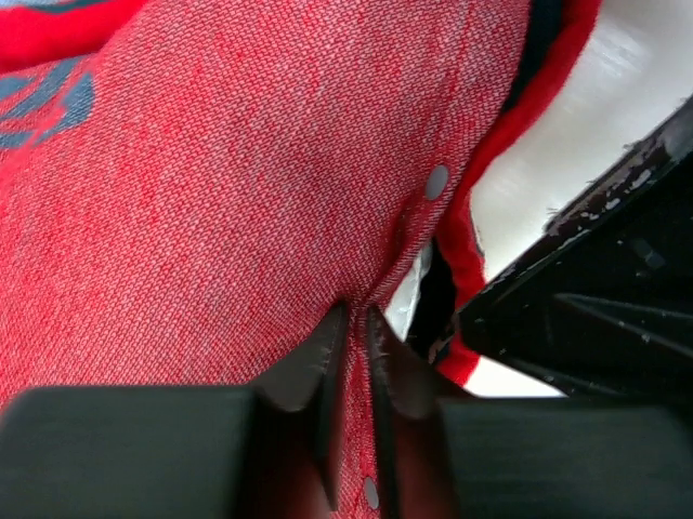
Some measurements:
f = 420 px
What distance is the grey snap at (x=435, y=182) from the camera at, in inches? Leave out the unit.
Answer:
5.5
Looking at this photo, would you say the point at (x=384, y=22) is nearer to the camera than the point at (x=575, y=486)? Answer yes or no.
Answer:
no
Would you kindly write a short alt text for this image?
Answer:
Dark gripper fingers at the edge of a red fabric item with grey snaps.
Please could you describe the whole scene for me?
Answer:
A piece of red fabric with a fine whitish weave fills much of the view, with a blue-grey printed design at the upper left and small grey round fasteners along its edge. Two dark gripper fingers reach in from the bottom and come together at the fabric. On the right, there is a black object with a worn, scuffed edge in front of a pale surface, next to some brighter red trim.
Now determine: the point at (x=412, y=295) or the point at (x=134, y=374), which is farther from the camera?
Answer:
point at (x=412, y=295)
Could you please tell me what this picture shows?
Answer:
It shows a close-up of red woven fabric with small grey round fasteners along its edge, with dark gripper fingers touching it from the bottom of the frame.
